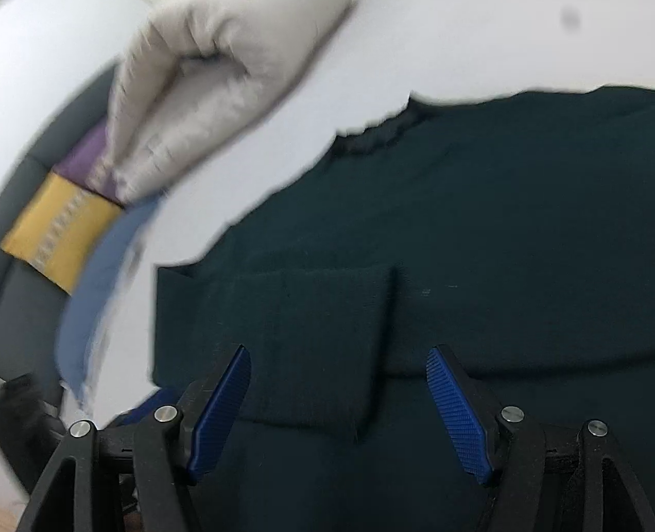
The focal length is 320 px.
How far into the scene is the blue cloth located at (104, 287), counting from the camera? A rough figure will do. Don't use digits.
Thirty-one inches.
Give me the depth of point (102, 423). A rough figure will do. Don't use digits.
Nineteen inches.
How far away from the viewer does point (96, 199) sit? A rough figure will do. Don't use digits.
Forty inches.
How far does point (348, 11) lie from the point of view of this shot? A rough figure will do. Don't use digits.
Thirty inches.
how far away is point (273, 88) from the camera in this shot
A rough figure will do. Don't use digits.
Twenty-two inches.
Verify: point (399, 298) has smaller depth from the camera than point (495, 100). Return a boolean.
True
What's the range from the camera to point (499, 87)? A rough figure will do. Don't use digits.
Nine inches.
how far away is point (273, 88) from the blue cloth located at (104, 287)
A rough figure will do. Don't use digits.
Twenty-nine inches.
